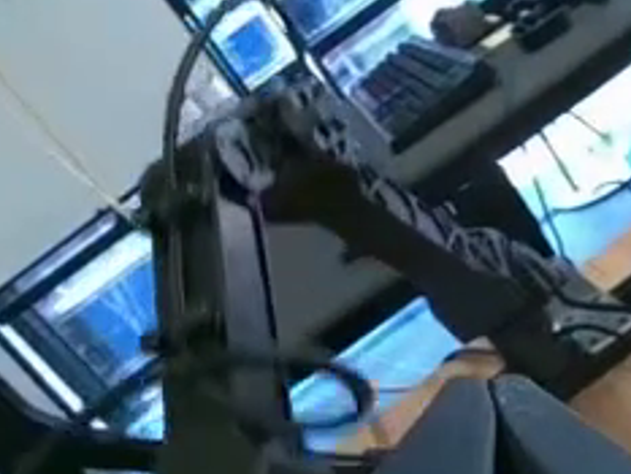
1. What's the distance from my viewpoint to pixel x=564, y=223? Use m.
2.99
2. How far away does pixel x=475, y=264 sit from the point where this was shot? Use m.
0.63
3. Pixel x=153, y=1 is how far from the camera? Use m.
3.18
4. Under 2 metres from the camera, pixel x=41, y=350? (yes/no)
no
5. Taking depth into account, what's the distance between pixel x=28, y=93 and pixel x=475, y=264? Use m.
2.90
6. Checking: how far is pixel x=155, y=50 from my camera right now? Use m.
3.22
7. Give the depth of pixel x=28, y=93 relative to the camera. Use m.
3.26
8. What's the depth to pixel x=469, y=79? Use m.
1.04
